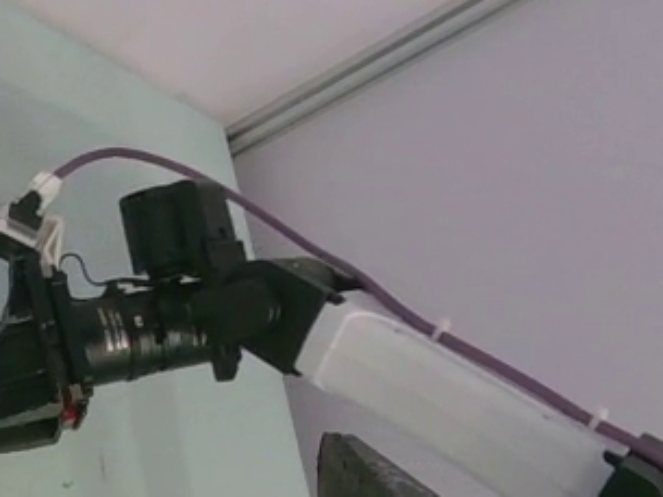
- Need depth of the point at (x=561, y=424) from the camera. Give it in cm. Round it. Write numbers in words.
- fifty-two centimetres
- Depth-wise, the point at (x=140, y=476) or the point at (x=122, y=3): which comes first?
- the point at (x=140, y=476)
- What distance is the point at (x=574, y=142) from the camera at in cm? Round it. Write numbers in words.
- ninety-nine centimetres
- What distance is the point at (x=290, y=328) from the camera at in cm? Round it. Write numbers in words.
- fifty-six centimetres
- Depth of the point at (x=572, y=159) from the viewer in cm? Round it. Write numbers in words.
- ninety-eight centimetres
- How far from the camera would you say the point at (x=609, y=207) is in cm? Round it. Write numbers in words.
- ninety-six centimetres
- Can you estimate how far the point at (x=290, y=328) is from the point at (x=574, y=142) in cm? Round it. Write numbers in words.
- fifty-two centimetres
